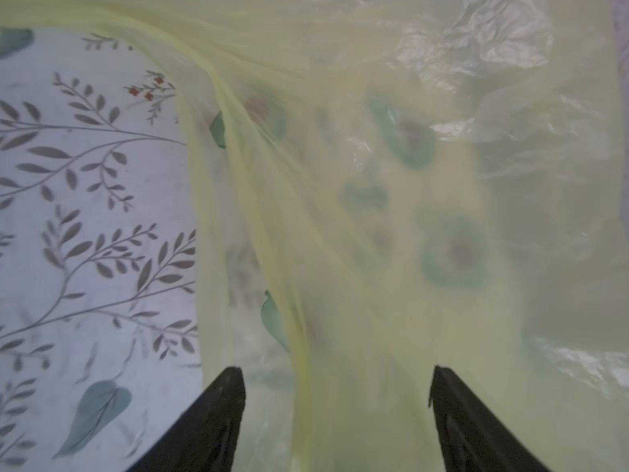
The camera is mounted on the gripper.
- Is the spot at pixel 199,402 out past 1 in from the camera? True or false?
- True.
- Estimate the real-world distance between the spot at pixel 42,179 and the spot at pixel 199,402. Roughly is fine.
- ~5 in.
- Which is at a greater distance from the camera, the spot at pixel 91,441 or the spot at pixel 450,234?
- The spot at pixel 450,234.
- What distance is the spot at pixel 43,40 from the camera at? Roughly is fine.
- ~6 in.
- How far off is the spot at pixel 76,265 from the spot at pixel 286,314? Roughly is fine.
- ~4 in.
- What's the length of the vector from the spot at pixel 91,441 to the spot at pixel 43,40? Roughly is fine.
- ~7 in.
- Depth to the spot at pixel 76,265, please. Roughly is fine.
- ~6 in.
